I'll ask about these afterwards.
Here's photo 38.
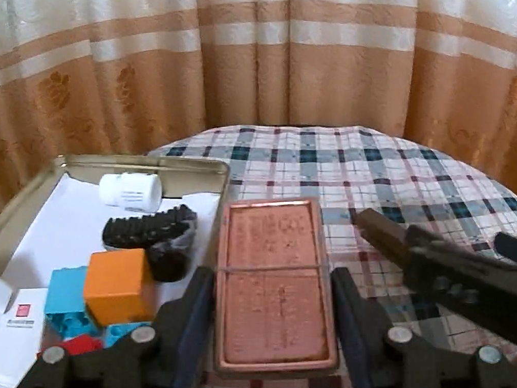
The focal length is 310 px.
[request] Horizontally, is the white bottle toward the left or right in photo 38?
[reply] left
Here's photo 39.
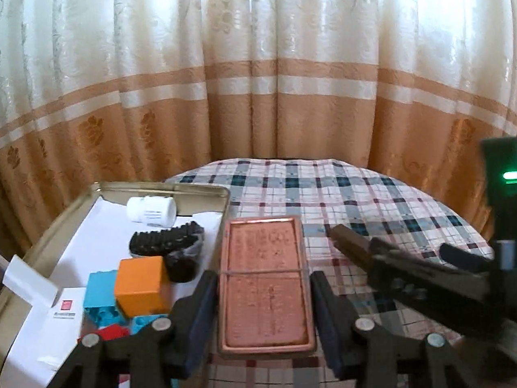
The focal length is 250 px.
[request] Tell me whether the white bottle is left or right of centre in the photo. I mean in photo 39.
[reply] left
